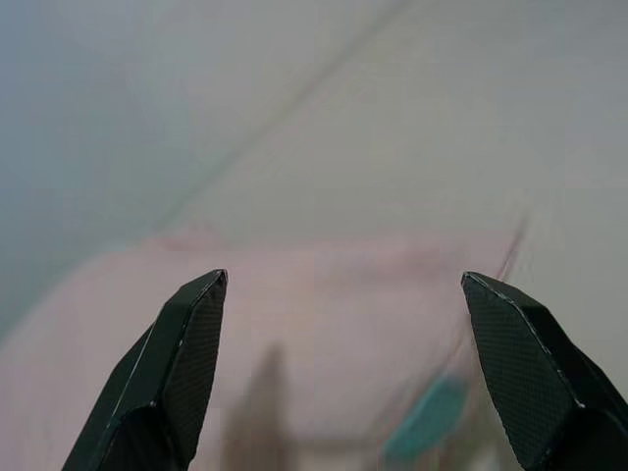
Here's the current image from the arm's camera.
> Which is further off, the spot at pixel (501,378) or the spot at pixel (572,394)?
spot at pixel (501,378)
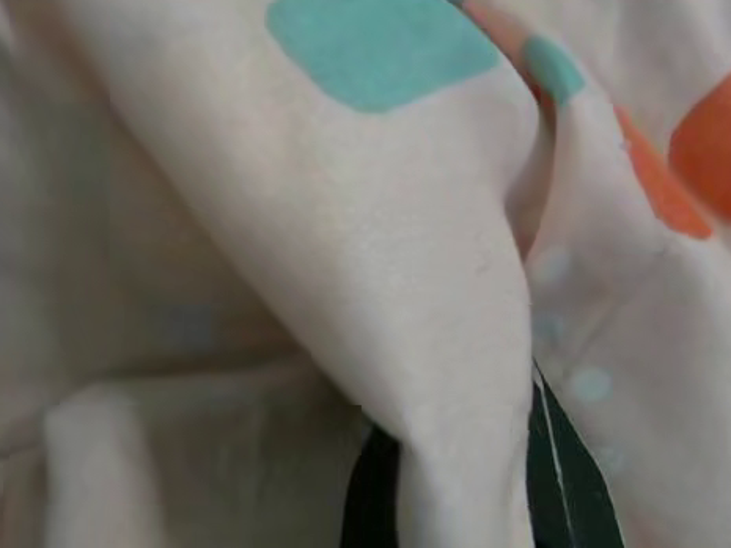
> Which is further off, the spot at pixel (352,214) or the spot at pixel (689,529)?
spot at pixel (689,529)
